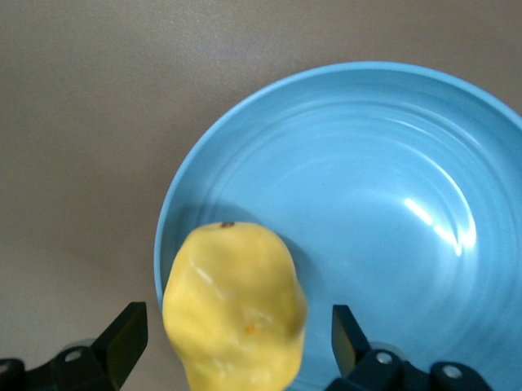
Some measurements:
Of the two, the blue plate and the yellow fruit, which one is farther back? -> blue plate
